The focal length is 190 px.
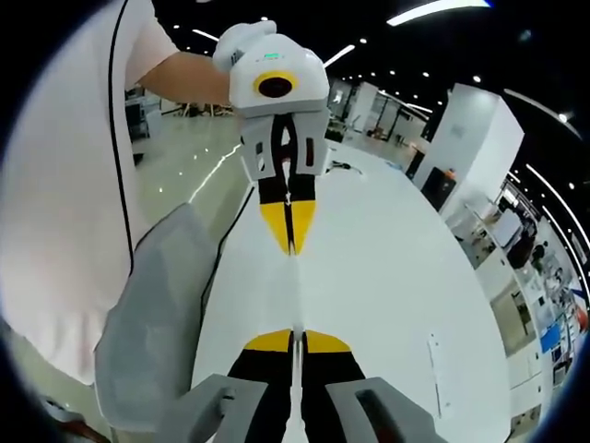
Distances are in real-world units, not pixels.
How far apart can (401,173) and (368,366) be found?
1636mm

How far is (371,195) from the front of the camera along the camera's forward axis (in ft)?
3.05

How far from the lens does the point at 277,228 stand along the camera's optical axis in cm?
16.7

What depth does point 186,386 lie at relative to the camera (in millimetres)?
239

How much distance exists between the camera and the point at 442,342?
395 millimetres

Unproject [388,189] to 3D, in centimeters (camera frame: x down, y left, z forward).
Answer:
(-28.8, -56.3, 106.2)

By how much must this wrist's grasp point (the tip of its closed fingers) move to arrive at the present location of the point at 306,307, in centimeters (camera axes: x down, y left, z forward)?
(10.3, -1.3, 28.9)

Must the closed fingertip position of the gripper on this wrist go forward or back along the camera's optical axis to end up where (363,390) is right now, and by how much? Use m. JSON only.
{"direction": "back", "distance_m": 0.079}

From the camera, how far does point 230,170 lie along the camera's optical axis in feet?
8.98

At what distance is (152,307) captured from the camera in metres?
0.26

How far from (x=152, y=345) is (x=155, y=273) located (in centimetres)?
13.0

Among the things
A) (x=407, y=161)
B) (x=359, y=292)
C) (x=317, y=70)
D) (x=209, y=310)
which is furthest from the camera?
(x=407, y=161)

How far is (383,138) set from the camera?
595.7 cm

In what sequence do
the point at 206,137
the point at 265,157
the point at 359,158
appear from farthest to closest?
the point at 206,137 > the point at 359,158 > the point at 265,157

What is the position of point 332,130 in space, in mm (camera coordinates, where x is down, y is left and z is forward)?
(-3109, -1066, 5005)

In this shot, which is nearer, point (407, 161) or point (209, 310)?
point (209, 310)

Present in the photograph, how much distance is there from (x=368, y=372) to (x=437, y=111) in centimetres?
396.7

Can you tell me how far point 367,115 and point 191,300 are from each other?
7285 mm

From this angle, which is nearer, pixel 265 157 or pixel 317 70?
pixel 317 70

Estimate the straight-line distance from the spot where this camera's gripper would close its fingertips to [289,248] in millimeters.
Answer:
65

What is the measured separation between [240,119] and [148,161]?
11.727 ft

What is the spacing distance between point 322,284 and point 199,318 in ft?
0.99

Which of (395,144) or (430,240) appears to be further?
(395,144)

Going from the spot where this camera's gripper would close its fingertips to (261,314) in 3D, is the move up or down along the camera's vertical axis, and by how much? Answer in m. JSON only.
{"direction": "down", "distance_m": 0.106}

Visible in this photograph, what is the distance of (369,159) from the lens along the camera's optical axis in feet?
4.80

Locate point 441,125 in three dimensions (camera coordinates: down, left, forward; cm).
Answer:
(-181.9, -237.7, 212.0)

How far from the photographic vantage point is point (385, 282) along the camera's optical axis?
1.720 feet
